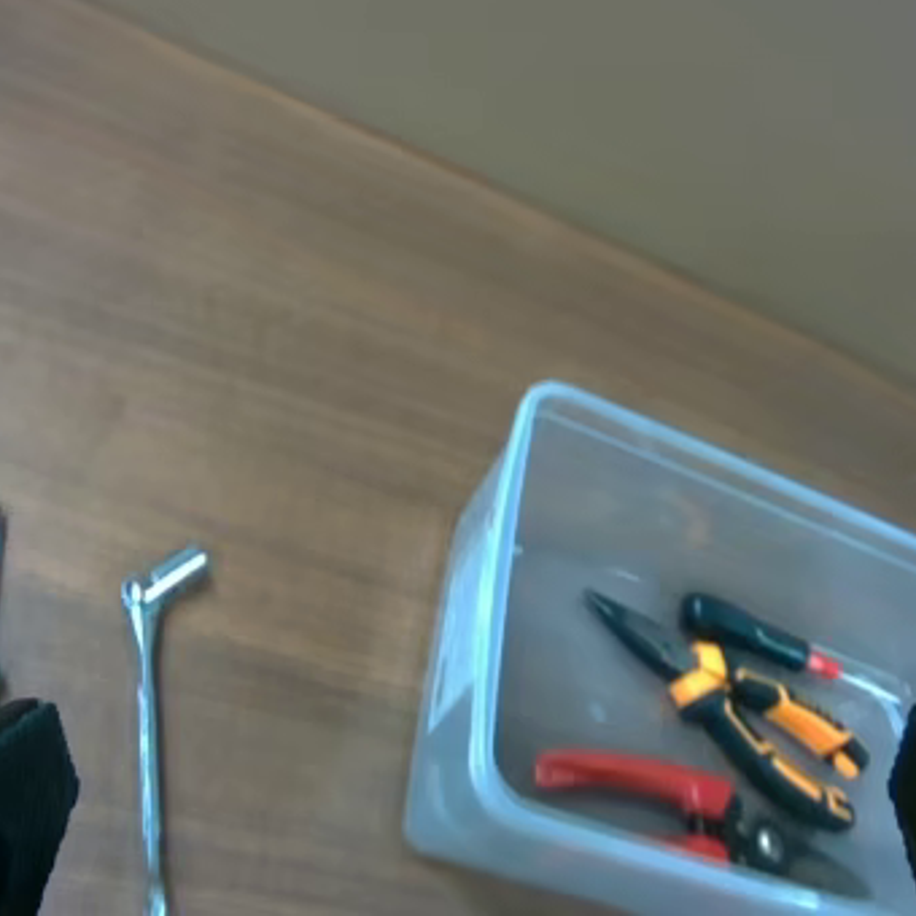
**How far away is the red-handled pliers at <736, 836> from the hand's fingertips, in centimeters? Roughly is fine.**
approximately 34 centimeters

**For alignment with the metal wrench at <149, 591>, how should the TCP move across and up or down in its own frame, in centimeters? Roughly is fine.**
left by 13 centimeters and down by 13 centimeters

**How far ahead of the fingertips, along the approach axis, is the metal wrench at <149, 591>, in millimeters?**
approximately 207 millimeters

